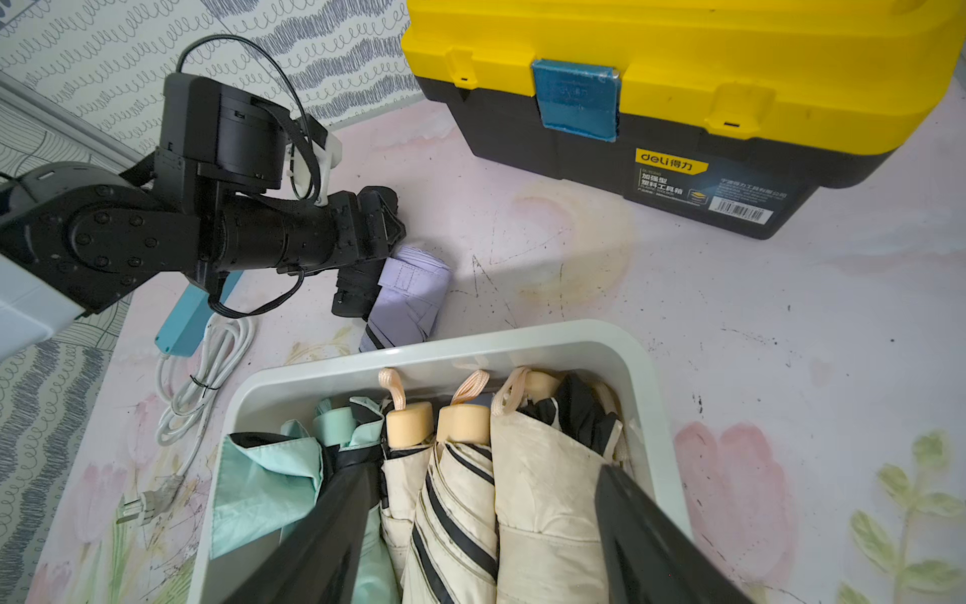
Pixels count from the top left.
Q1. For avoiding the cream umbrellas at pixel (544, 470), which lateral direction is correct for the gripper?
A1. Left.

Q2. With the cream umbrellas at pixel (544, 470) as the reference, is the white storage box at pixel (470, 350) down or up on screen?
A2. Up.

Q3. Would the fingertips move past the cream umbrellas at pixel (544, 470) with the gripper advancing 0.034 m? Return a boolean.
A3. False

